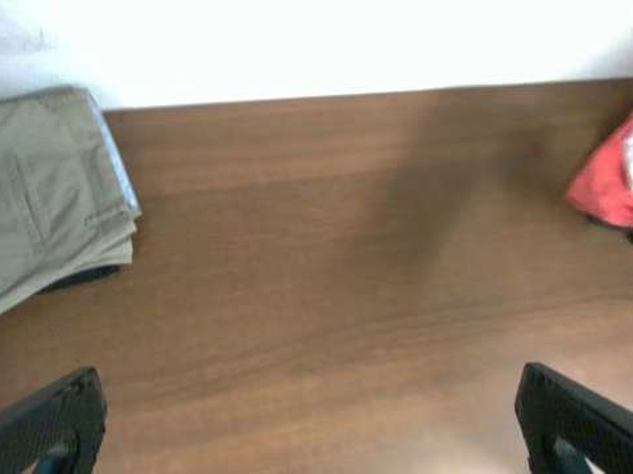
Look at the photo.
The spot at pixel x=627, y=270 or the spot at pixel x=86, y=75: which one is farther away from the camera? the spot at pixel x=627, y=270
Pick the nearer of the spot at pixel x=600, y=158 and the spot at pixel x=190, y=421. the spot at pixel x=190, y=421
how far apart the spot at pixel x=627, y=270 and the spot at pixel x=86, y=75 849 mm
Taking depth into account, what's the distance between the spot at pixel x=190, y=421 and the spot at pixel x=600, y=158? 774 mm
Camera-to-spot at pixel x=124, y=328 range? 521 mm
Report the depth value at the spot at pixel x=297, y=361. 540 mm
